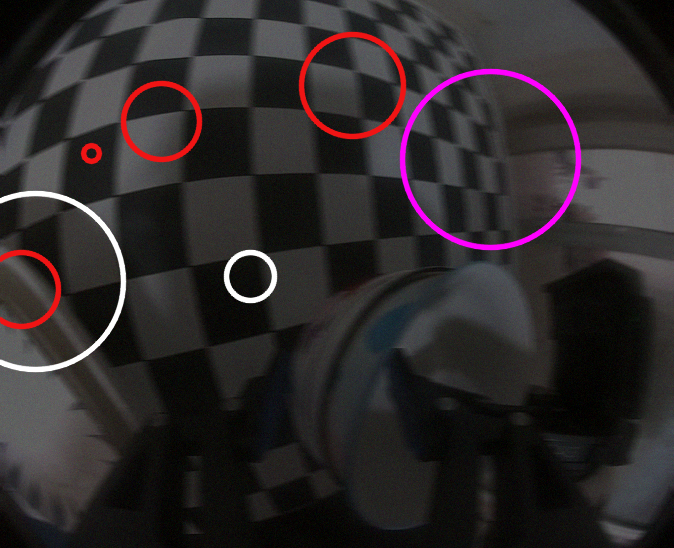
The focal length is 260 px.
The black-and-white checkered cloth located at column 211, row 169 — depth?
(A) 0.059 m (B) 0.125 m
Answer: B
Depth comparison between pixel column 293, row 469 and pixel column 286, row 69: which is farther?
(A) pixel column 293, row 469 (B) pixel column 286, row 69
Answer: A
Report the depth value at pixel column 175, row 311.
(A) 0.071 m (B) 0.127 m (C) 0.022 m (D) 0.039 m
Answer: B
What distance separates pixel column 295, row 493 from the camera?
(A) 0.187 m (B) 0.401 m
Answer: A
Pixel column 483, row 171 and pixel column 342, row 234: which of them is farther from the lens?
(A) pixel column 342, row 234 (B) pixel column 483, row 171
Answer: B
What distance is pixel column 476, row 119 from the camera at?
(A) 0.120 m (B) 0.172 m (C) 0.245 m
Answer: C
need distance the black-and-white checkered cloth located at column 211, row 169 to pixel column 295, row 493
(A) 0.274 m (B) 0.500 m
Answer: A
